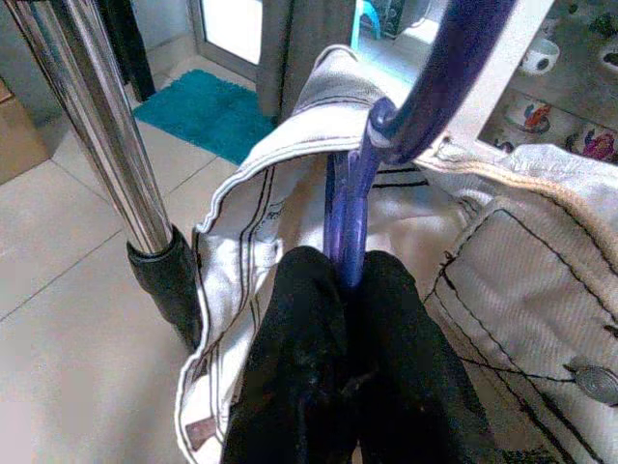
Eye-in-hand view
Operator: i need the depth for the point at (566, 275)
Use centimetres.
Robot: 8.7 centimeters.
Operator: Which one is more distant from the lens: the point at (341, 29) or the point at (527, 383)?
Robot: The point at (341, 29).
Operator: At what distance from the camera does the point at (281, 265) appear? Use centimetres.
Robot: 8.2 centimeters.
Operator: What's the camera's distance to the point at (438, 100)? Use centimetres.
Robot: 6.1 centimeters.
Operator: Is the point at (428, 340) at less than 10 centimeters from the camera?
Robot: Yes.
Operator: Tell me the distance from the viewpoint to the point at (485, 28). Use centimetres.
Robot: 5.5 centimeters.
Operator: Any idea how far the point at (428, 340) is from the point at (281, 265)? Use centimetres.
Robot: 3.3 centimeters.
